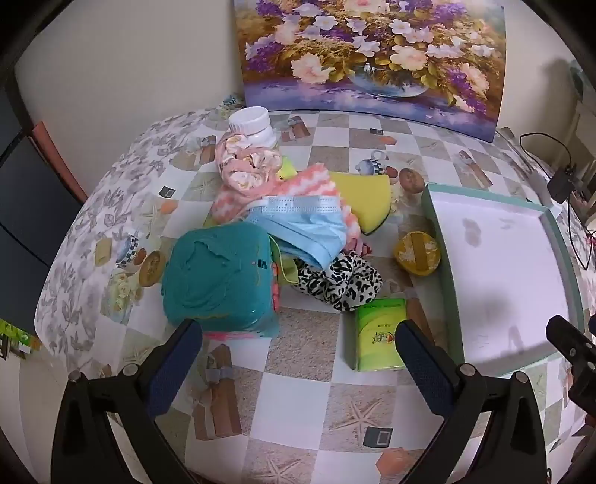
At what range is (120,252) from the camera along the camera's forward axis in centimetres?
25.8

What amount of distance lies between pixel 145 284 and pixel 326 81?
0.482 m

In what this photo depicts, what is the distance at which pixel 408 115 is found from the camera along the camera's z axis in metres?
0.377

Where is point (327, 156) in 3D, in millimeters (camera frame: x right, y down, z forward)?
(47, -155, 329)

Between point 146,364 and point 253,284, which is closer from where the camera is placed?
point 146,364

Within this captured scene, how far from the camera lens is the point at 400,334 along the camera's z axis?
0.304ft

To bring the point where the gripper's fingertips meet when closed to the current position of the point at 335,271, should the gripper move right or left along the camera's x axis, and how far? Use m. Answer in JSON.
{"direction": "right", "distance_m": 0.032}

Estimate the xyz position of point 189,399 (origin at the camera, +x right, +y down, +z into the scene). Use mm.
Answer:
(-106, 142, 176)

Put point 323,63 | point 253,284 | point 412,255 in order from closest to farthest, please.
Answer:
point 253,284
point 412,255
point 323,63

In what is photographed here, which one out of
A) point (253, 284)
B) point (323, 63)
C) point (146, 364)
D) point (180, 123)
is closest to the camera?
point (146, 364)

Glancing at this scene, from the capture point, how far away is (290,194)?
0.206m

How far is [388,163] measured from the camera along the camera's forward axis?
0.309 meters

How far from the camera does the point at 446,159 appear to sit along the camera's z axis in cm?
30.7

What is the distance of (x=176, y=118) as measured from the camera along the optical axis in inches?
20.26

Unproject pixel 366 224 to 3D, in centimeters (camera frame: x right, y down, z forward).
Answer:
(6.6, -3.0, 20.8)

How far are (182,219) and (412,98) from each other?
1.602 ft

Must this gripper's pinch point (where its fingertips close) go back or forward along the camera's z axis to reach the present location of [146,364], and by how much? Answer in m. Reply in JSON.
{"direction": "back", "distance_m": 0.067}

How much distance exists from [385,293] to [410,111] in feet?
1.326

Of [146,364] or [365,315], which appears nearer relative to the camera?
[146,364]

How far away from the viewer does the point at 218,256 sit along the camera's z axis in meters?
0.152

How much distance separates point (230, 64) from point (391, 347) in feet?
2.139

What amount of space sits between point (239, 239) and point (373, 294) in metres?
0.118

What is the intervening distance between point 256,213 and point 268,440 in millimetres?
204

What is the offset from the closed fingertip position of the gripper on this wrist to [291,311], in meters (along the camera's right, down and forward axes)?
(-0.006, 0.019, 0.088)

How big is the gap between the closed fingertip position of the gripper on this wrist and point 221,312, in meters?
0.047

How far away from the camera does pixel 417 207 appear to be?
265mm
